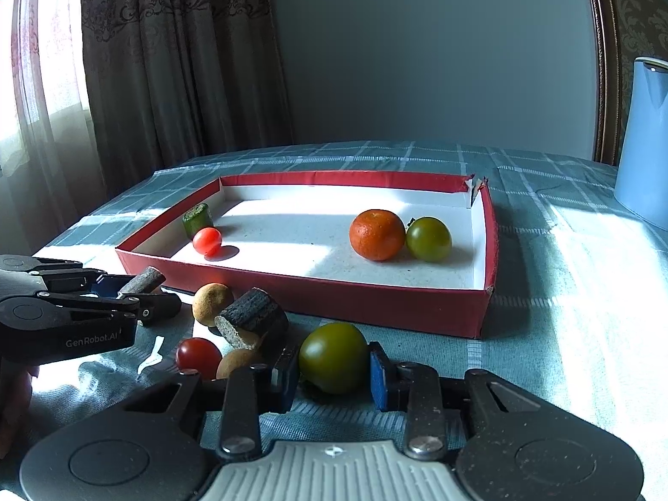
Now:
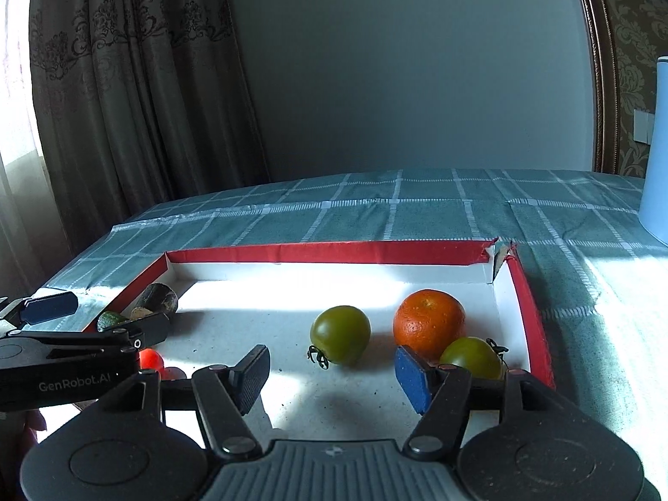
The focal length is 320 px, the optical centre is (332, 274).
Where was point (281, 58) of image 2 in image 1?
[314, 39]
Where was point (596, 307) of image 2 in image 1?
[550, 230]
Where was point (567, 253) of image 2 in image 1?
[536, 201]
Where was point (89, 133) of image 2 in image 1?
[132, 92]
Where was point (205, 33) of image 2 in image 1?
[244, 10]
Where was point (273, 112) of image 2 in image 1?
[303, 88]
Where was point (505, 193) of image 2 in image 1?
[497, 162]
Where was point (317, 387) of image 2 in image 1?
[338, 252]
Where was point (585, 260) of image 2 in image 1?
[551, 206]
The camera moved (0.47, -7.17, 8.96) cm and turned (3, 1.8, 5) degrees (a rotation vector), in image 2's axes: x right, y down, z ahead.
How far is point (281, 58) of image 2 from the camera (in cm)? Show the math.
Match in image 1: (314, 39)
Lens distortion: too large to triangulate
Depth ≈ 100.6 cm
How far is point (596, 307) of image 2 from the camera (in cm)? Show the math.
Match in image 1: (550, 230)
Lens distortion: too large to triangulate
Depth ≈ 17.8 cm
